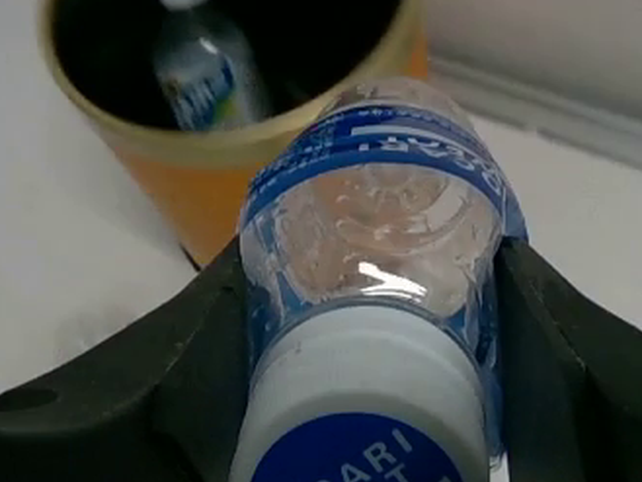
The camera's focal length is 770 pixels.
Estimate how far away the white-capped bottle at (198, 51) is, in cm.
50.5
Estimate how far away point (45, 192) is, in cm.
67.8
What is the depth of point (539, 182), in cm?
64.9
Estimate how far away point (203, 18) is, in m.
0.51
